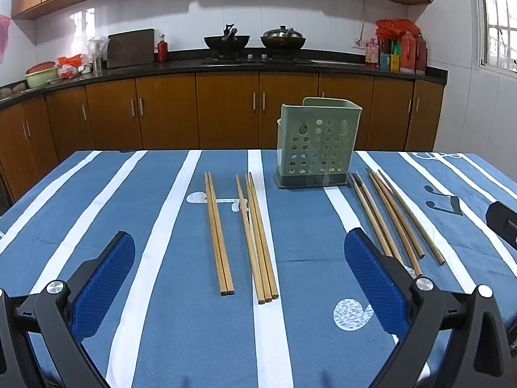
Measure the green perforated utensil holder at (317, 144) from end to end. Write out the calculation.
True size: about 15.8 cm
Edges: (315, 187), (321, 97)
Apparent size = sqrt((321 - 315)^2 + (187 - 97)^2) = 90 px
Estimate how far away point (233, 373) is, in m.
0.153
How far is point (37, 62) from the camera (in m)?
1.763
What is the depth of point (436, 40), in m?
1.475
